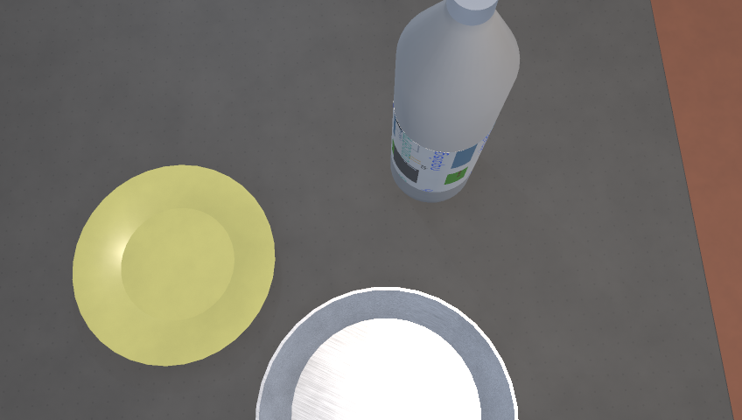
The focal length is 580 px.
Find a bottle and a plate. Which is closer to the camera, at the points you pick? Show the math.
Bottle: pixel (448, 94), depth ≈ 39.3 cm
Plate: pixel (173, 265), depth ≈ 61.1 cm
Comparison: 39.3 < 61.1
Closer to the camera: bottle
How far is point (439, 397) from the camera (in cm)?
57.4
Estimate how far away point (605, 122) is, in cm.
64.9
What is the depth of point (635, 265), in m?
0.608
